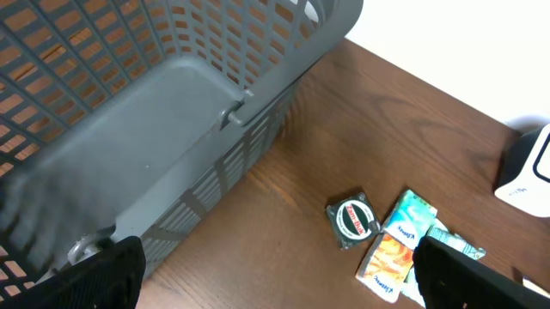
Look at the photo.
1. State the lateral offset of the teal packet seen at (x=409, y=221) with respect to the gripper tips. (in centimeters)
Right 19.0 centimetres.
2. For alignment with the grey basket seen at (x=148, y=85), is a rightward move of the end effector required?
No.
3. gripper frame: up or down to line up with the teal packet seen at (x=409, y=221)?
Down.
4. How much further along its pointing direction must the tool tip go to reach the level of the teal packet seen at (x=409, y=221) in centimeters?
Approximately 24.6 centimetres.
